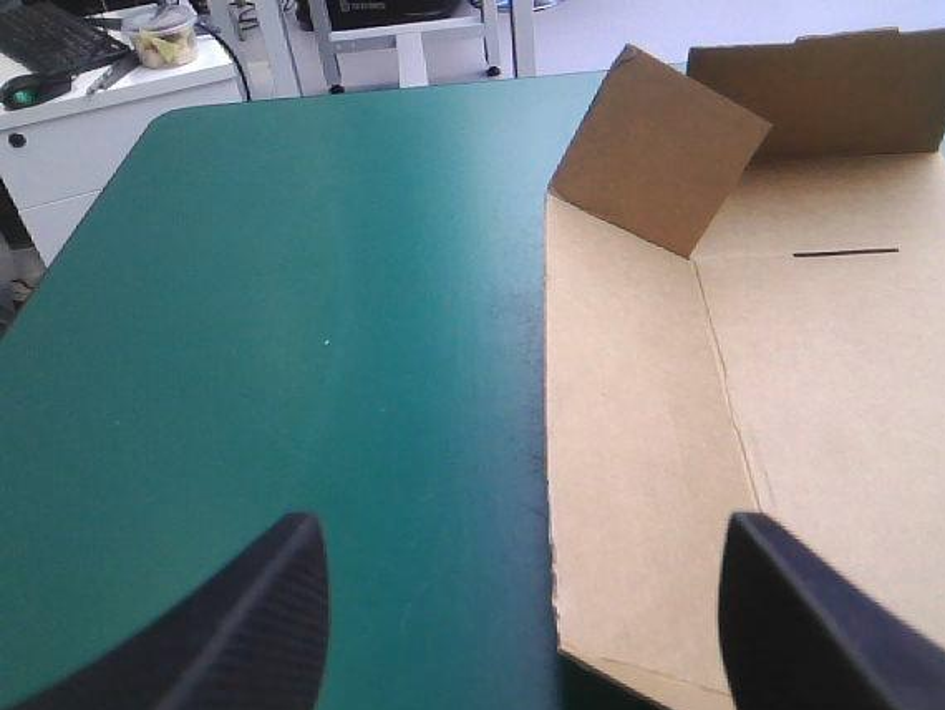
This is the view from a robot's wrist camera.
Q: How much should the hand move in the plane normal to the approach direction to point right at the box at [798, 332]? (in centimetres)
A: 14.4 cm right; 6.8 cm down
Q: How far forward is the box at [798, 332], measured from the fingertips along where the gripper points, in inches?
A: approximately 12.0 in
